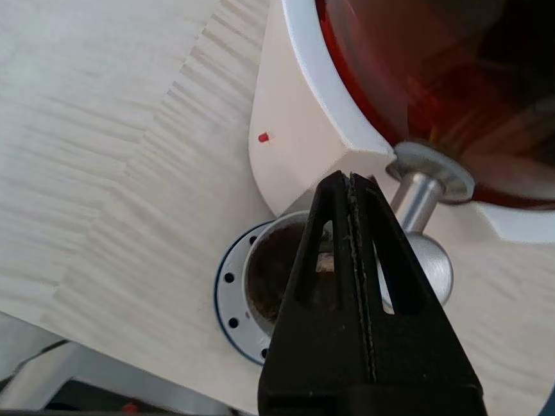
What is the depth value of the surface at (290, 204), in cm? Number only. 28.4
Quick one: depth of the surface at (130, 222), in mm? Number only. 368
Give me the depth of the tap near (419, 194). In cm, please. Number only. 14.6
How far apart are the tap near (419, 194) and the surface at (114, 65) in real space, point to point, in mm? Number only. 336
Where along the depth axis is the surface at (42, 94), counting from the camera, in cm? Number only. 37.4
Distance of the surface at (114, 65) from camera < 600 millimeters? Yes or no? Yes.
